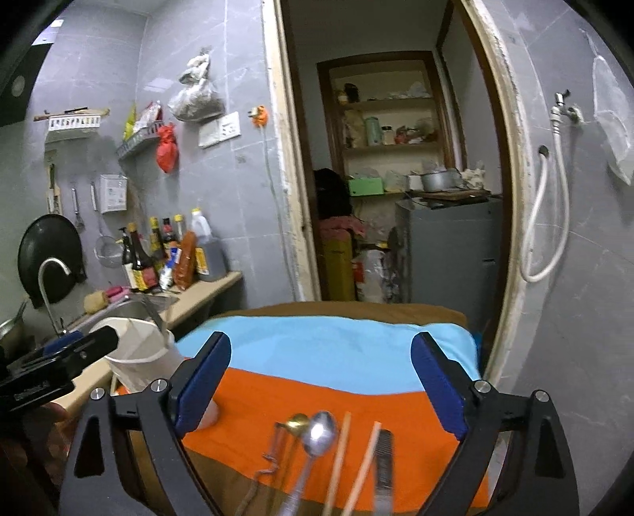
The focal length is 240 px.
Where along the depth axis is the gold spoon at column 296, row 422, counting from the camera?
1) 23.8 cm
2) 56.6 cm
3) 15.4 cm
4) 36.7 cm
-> 1
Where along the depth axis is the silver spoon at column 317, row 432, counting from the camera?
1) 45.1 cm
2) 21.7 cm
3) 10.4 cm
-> 2
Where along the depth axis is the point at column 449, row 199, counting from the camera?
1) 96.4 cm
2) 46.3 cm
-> 1
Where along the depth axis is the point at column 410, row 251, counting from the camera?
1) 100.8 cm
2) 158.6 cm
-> 1
